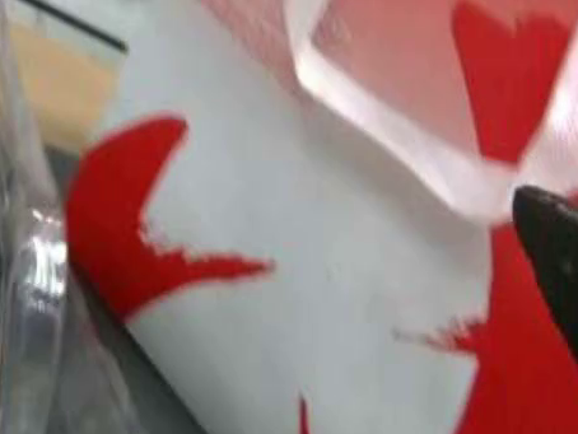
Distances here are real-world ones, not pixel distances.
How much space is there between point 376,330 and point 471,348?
37 millimetres

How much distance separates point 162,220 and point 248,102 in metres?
0.068

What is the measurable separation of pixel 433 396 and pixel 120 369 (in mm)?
154

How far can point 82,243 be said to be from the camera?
13.65 inches

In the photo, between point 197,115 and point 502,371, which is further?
point 197,115

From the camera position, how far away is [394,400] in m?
0.273

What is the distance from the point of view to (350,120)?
0.720ft

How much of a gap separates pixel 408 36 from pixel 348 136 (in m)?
0.040

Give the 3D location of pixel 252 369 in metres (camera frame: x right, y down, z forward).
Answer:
(-0.018, 0.054, 0.299)

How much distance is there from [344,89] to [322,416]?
11.7cm

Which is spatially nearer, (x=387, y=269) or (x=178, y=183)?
(x=387, y=269)

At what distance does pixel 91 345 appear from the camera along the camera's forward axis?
31.5 cm

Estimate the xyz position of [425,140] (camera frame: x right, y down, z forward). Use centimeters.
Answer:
(4.6, -2.0, 22.1)

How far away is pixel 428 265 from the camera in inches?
10.34

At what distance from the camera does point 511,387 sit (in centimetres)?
25.8

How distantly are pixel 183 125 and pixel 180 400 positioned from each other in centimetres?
11.0

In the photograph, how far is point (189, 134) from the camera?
31.4 centimetres

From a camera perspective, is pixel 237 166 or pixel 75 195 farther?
pixel 75 195

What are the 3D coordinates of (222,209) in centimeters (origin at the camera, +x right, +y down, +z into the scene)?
(-3.3, -0.3, 30.2)

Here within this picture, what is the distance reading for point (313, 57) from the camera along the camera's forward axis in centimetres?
22.8

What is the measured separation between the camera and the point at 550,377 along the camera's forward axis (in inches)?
9.97
